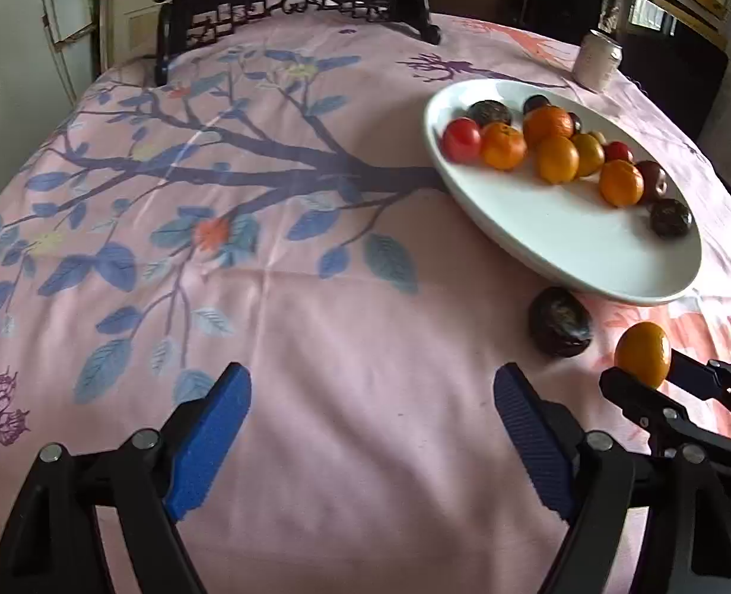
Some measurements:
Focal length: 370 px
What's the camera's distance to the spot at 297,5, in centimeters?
37 centimeters

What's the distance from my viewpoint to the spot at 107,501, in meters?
0.06 meters

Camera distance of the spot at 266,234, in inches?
8 inches

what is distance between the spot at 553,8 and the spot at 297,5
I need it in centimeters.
95 centimeters

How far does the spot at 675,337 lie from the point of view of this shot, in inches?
8 inches

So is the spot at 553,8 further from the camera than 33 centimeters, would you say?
yes

